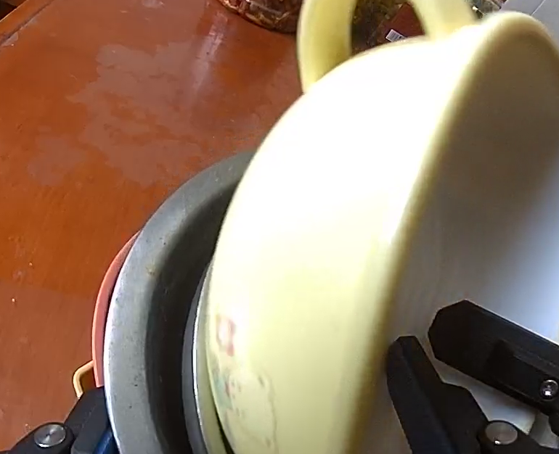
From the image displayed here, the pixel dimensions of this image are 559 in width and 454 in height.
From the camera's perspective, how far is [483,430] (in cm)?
7.4

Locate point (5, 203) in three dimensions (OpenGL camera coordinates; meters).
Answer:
(-0.117, 0.010, -0.164)

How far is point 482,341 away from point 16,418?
14.8cm

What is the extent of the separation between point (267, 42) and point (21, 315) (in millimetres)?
297

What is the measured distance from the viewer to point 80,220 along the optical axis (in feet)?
0.586

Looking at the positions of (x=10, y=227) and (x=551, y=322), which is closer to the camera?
(x=551, y=322)

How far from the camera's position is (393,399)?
100 mm

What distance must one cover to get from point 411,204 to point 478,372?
79mm

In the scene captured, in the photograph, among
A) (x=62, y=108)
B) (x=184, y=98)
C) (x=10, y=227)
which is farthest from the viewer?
(x=184, y=98)

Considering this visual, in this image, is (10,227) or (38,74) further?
(38,74)

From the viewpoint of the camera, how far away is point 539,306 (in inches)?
5.39

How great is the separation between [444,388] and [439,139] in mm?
59

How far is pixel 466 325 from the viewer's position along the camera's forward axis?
116 millimetres

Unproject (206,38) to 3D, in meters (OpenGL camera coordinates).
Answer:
(-0.056, 0.144, -0.316)

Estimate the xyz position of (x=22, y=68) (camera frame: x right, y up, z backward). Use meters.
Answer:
(-0.147, 0.091, -0.213)

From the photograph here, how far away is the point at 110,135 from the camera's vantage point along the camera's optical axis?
8.46 inches

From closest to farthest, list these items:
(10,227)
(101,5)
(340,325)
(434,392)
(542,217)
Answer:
(340,325) < (434,392) < (542,217) < (10,227) < (101,5)

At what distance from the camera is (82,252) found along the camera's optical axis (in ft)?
0.559

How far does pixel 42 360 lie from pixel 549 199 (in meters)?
0.180

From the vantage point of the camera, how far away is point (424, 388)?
0.091 metres

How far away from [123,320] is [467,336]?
0.091 m

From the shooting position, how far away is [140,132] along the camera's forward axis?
8.89 inches

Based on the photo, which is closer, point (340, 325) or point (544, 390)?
point (340, 325)
